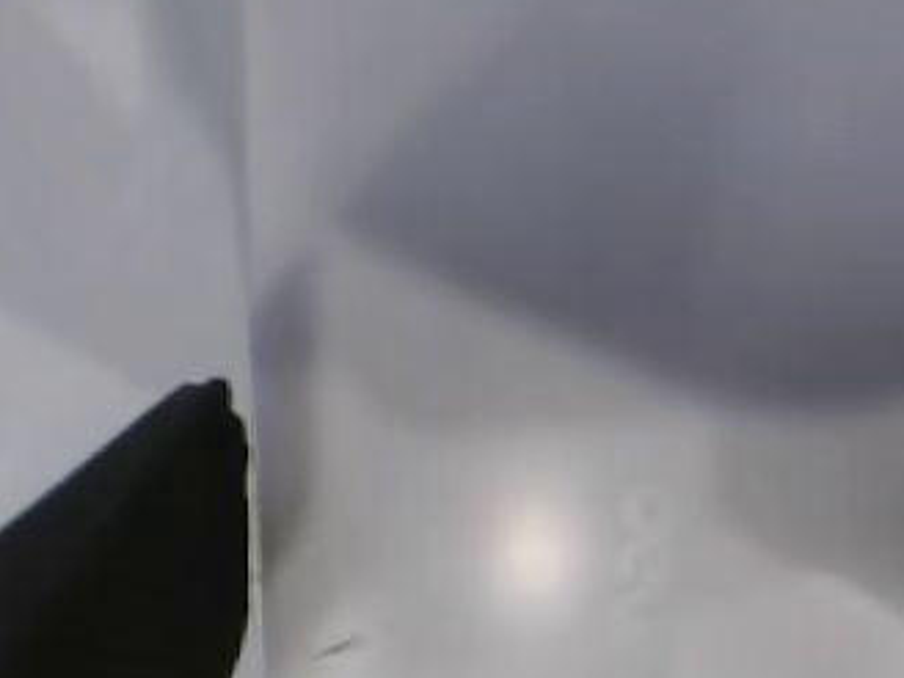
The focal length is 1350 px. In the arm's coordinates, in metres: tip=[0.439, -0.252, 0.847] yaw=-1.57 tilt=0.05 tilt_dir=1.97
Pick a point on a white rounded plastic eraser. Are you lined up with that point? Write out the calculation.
White rounded plastic eraser: pixel (671, 260)
Going straight down, the gripper lands at: (608, 462)
Error right in the picture ≈ 0.005 m
Error up in the picture ≈ 0.028 m
Picture right, in the arm's axes = (cos(yaw), sin(yaw)) = (cos(-1.57), sin(-1.57)) = (0.001, -1.000)
Picture up, in the arm's axes = (-sin(yaw), cos(yaw)) = (1.000, 0.001)
Move = error right * picture right + error up * picture up = 0.005 * (0.001, -1.000) + 0.028 * (1.000, 0.001) = (0.028, -0.005) m
New position = tip + move = (0.439, -0.252) + (0.028, -0.005) = (0.467, -0.257) m
Length of the move = sqrt(0.028^2 + (-0.005)^2) = 0.028 m
Lined up (within 0.02 m)? 0.028 >= 0.02, so no
